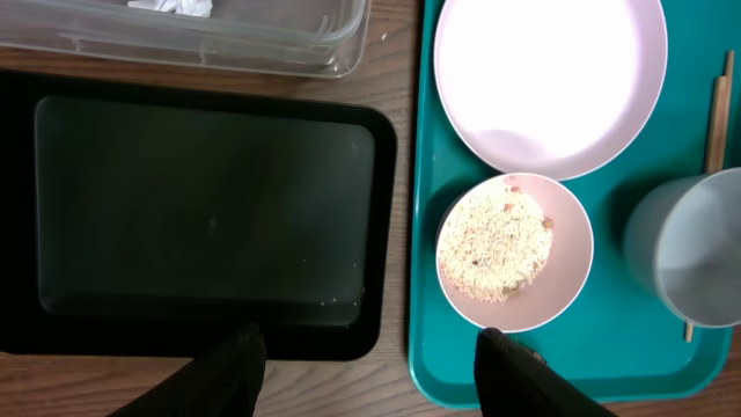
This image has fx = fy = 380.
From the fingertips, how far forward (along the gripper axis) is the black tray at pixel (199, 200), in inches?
Around 7.5 inches forward.
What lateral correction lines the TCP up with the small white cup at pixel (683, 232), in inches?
Probably 10.6 inches right.
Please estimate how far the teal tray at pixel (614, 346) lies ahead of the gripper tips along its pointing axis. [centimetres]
That'd be 18.7 centimetres.
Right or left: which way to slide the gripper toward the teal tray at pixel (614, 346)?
It's right for the teal tray at pixel (614, 346).
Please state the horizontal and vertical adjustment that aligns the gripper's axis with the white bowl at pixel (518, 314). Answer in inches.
You'd move 4.6 inches right and 5.2 inches down.
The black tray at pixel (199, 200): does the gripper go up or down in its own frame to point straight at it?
It's down.
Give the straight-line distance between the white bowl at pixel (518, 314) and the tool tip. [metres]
Something like 0.239 metres.
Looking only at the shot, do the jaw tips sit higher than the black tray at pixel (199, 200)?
No.
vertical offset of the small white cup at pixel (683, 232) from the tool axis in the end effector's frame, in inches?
Move the gripper 3.4 inches down.
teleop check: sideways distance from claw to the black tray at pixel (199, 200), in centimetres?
That's 13.2 centimetres left.
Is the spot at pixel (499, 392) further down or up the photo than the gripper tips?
In the photo, the spot at pixel (499, 392) appears further down.
